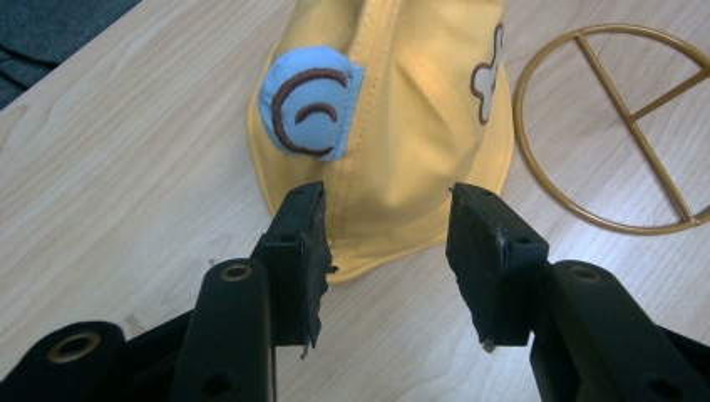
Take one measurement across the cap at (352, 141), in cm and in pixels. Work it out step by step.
Real size ≈ 17.9 cm
Endpoints: (250, 141), (513, 141)
Apparent size = 513 - 250 = 263 px
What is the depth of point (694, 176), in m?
0.245
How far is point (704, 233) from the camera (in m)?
0.236
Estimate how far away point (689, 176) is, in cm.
24.5
